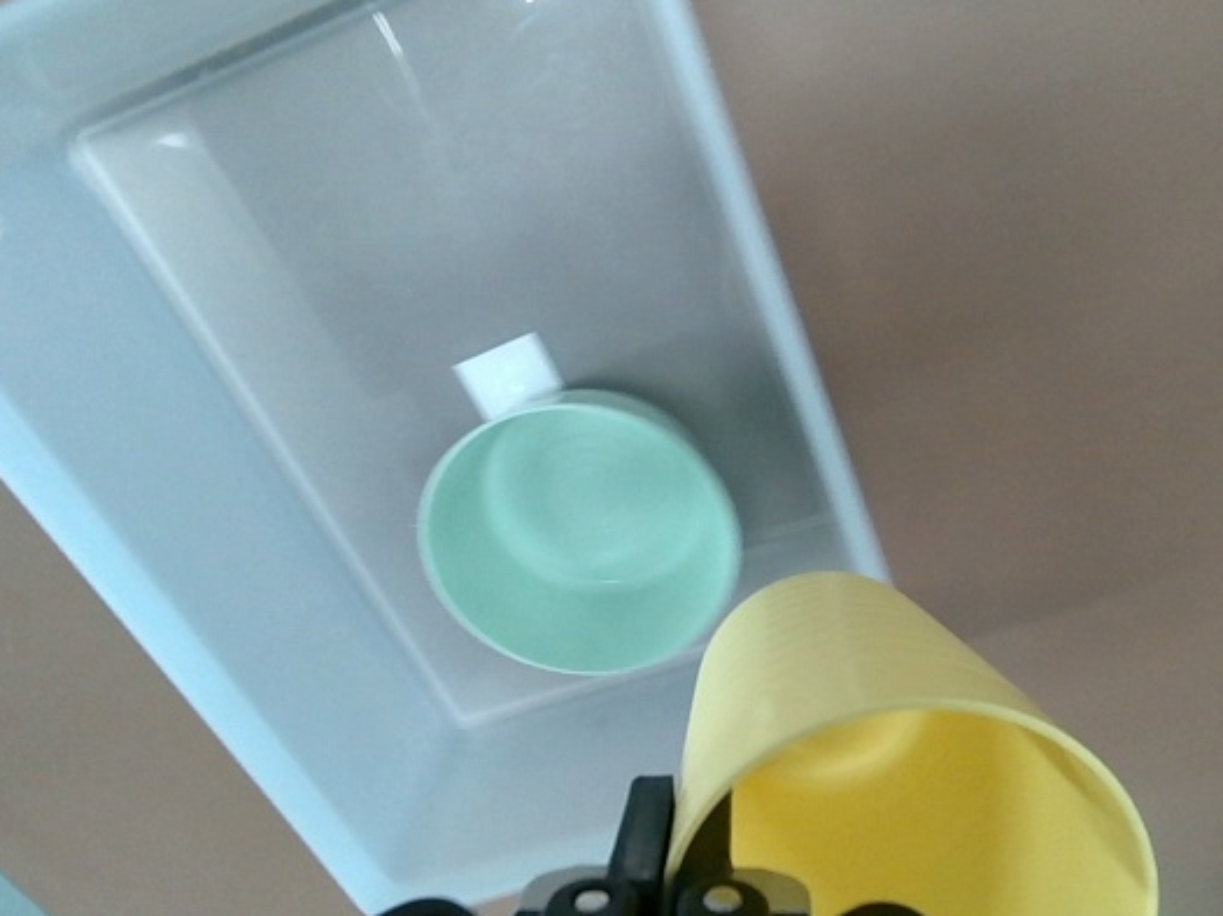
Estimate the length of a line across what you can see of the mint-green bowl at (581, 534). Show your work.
Real span ≈ 12.4 cm
Edge pixels: (486, 424), (675, 655)
Span in the image = sqrt((675 - 486)^2 + (655 - 424)^2) = 298 px
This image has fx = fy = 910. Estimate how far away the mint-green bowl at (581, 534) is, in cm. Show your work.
Depth = focal length * real span / span in the image = 910 * 12.4 / 298 = 37.9 cm
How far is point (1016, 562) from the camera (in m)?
0.404
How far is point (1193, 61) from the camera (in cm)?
31.1
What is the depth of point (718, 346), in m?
0.356
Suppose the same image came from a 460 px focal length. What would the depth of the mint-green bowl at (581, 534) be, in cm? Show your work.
Depth = focal length * real span / span in the image = 460 * 12.4 / 298 = 19.1 cm
